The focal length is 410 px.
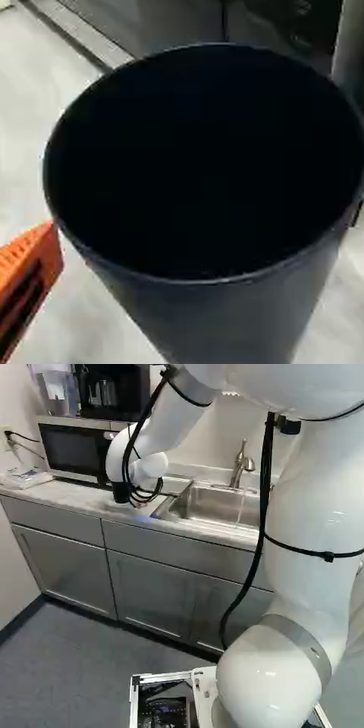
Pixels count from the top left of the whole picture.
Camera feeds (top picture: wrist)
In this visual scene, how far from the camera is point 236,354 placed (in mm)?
129

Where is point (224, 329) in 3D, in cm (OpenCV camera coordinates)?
(1.1, 3.7, 10.8)

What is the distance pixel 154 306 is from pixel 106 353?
0.552 ft

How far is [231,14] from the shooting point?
187mm

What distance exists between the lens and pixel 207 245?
20.2cm

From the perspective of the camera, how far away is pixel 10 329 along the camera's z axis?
15.3 cm

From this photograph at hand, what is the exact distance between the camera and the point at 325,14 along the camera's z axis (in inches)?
5.54

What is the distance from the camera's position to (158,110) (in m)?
0.142

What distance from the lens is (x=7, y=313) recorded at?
0.151 m

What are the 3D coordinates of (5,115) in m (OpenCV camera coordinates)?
(-0.160, -0.062, 0.386)

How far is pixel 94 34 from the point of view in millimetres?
365

